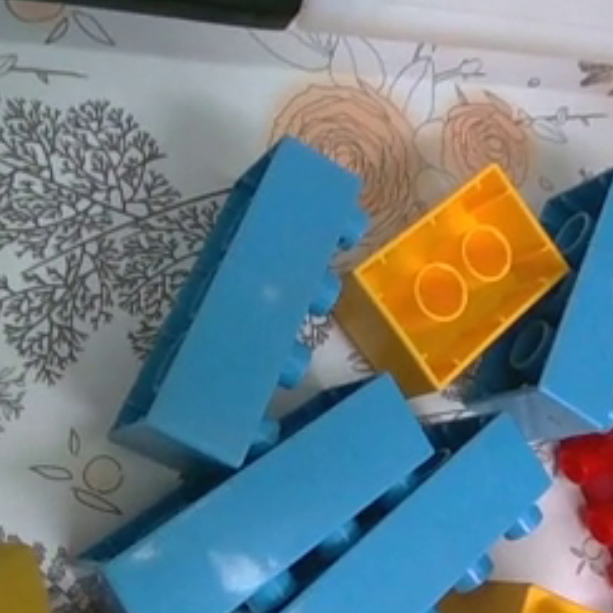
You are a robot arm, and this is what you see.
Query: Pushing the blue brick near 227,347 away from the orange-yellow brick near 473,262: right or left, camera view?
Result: Left
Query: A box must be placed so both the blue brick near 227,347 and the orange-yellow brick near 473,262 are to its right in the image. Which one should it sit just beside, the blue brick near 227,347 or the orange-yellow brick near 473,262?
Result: The blue brick
